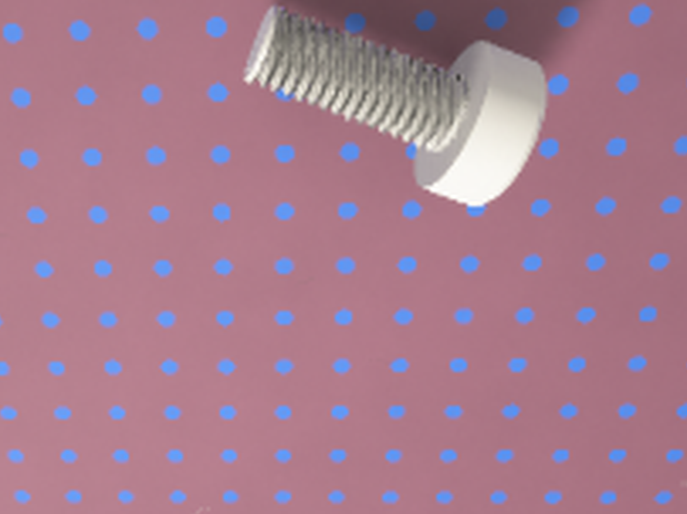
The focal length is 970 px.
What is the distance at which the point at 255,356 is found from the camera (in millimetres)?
239

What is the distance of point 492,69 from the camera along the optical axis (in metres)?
0.185

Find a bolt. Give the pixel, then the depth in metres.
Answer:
(414,99), 0.189 metres

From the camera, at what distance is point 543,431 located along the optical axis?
0.258 metres

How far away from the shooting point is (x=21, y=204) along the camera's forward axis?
21.4 centimetres

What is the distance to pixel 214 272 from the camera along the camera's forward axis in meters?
0.227

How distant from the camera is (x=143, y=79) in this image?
20.3cm

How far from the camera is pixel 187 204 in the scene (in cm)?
21.8
